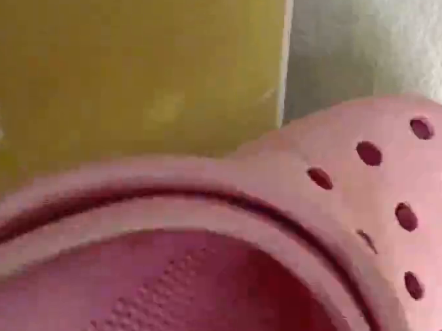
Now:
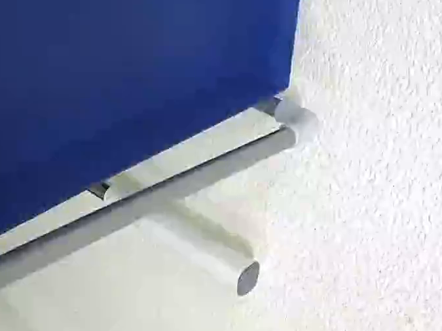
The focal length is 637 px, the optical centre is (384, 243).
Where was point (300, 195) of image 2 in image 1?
out of view
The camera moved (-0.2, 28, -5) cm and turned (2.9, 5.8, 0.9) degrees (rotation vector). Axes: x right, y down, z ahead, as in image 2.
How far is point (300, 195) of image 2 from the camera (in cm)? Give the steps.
Match in image 1: out of view, so can't triangulate
Depth ≈ 49.6 cm
